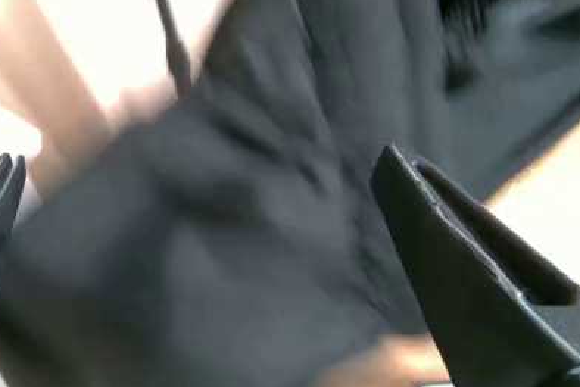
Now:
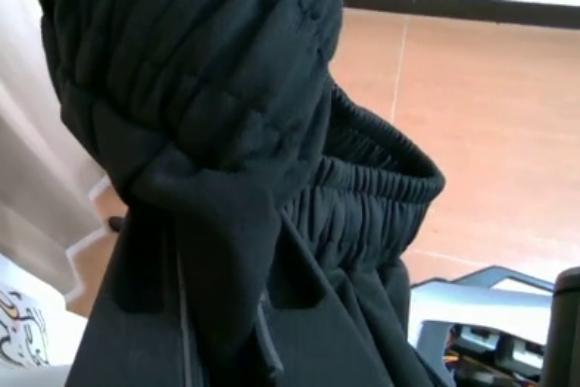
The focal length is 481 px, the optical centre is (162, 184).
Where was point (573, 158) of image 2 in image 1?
out of view
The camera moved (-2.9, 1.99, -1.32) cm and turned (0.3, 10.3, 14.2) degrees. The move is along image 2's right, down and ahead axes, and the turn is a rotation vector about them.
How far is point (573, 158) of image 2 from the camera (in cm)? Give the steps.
Same point in image 1: out of view, so can't triangulate
Depth ≈ 129.1 cm
